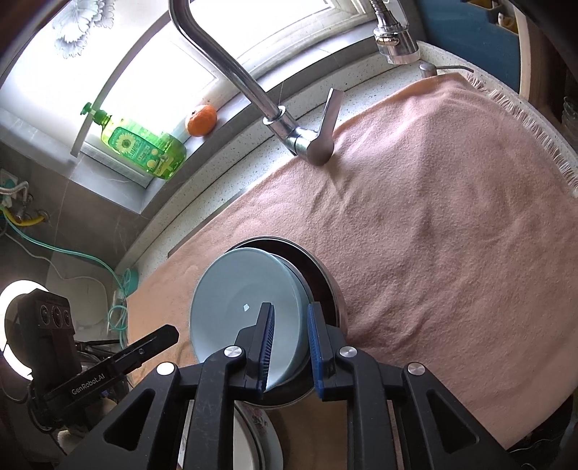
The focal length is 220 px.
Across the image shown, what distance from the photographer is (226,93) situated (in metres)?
0.411

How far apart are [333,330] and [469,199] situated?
0.190 metres

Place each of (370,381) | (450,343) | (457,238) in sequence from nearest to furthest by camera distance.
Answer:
1. (370,381)
2. (450,343)
3. (457,238)

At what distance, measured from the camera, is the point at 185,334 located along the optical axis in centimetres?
31.6

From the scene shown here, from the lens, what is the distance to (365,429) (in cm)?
4.2

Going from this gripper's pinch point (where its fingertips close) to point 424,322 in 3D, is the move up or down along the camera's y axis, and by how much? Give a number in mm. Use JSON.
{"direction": "down", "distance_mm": 25}

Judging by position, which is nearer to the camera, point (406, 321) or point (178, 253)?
point (406, 321)

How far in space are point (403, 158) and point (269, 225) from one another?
0.186m

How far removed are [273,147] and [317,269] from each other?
342mm

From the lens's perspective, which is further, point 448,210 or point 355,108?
point 355,108

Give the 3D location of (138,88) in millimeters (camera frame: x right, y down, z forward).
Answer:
(-368, -394, 336)

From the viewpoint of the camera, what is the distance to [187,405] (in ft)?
0.202

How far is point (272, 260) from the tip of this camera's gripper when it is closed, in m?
0.038

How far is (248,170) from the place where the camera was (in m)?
0.423

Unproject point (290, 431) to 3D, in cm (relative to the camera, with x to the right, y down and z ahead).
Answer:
(0.0, 19.4, 18.4)

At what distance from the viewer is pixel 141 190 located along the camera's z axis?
1.758ft

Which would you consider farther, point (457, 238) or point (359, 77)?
point (359, 77)

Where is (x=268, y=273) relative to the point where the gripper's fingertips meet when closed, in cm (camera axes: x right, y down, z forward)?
(-1.6, -2.1, 2.3)

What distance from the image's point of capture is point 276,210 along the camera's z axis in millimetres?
292

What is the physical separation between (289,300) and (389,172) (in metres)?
0.178

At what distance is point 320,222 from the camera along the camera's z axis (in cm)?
24.9

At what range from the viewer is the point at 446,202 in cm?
17.6

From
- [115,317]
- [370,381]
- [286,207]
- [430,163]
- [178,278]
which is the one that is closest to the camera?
[370,381]

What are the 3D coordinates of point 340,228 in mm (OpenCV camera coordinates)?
(53, -24, 234)

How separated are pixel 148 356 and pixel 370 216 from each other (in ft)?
0.820

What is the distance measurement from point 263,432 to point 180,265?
321 millimetres

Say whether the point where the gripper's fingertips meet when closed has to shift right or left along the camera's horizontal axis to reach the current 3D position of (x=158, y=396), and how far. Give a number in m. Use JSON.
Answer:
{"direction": "left", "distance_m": 0.043}
